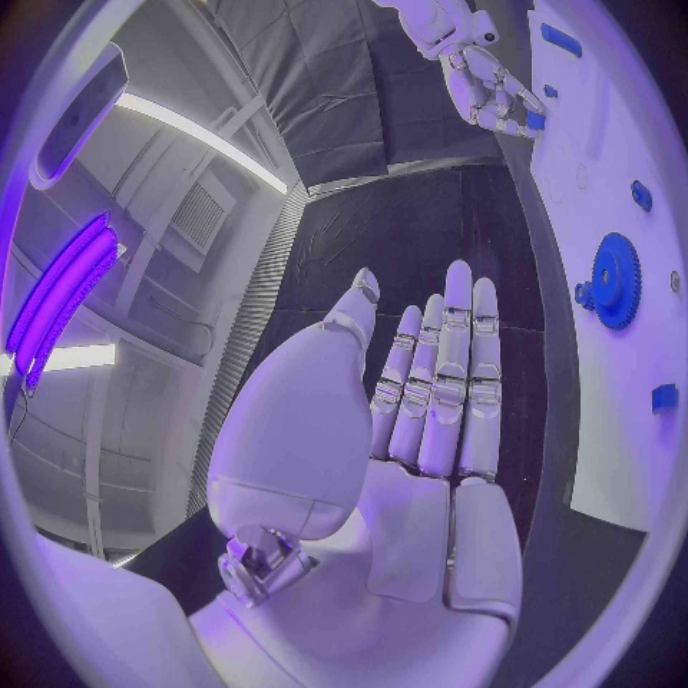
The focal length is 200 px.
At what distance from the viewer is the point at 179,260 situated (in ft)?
4.439

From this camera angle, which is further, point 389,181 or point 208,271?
point 208,271

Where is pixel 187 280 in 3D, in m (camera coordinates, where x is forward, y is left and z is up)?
(1.441, 1.528, 0.515)

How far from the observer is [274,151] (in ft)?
6.325

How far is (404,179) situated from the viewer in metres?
0.951

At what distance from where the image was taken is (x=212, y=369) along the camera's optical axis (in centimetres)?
148.5

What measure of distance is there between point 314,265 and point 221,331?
110.1 centimetres

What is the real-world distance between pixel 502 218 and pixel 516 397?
0.624m

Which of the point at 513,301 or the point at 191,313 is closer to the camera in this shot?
the point at 513,301

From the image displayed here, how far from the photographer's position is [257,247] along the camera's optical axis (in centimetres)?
174.6

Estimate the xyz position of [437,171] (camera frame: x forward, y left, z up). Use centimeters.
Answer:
(85.7, -51.8, 80.2)

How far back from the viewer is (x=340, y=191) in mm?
1193

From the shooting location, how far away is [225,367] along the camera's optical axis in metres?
1.416

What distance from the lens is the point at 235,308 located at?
1595mm

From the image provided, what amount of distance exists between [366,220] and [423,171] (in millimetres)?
435

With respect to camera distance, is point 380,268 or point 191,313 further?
point 191,313

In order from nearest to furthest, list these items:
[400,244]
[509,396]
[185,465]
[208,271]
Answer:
[509,396] < [400,244] < [185,465] < [208,271]

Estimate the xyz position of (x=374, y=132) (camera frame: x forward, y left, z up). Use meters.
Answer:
(0.821, -0.156, 0.960)

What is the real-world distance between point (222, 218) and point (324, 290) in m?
1.617

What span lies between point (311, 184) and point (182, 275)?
1.380 m

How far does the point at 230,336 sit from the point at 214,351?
23.3 cm

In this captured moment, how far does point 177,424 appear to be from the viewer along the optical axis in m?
1.326

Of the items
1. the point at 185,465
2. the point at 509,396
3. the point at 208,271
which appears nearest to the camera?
the point at 509,396
